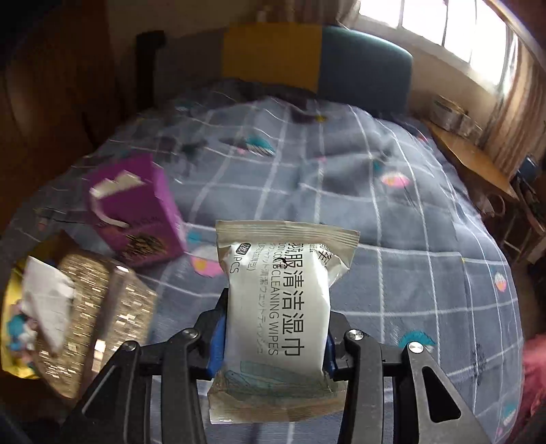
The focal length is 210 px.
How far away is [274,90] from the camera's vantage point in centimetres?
62.5

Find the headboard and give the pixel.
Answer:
[317,58]

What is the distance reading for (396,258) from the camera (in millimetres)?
291

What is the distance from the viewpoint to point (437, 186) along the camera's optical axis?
352 millimetres

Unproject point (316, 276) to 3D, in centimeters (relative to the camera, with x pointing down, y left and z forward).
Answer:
(1.7, -2.0, 9.0)

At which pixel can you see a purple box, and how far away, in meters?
(137, 208), 0.193 meters

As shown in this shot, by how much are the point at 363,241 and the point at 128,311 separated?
325 millimetres

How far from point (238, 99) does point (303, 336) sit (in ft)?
2.682

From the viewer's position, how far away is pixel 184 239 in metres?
0.289

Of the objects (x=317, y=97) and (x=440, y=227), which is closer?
(x=440, y=227)

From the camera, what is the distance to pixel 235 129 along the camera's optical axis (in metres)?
0.473

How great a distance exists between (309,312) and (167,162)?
491 mm

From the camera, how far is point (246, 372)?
3.01 inches

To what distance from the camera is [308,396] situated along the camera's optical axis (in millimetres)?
73

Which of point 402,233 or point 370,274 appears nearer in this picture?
point 370,274

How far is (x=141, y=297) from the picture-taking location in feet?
0.612

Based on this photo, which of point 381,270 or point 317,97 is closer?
point 381,270

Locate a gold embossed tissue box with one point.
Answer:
(99, 314)

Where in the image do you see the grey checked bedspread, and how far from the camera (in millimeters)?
(392,239), 307 millimeters

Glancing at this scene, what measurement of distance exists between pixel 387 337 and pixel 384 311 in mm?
37

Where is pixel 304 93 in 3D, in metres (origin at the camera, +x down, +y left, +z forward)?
(-0.531, -0.121, 0.628)
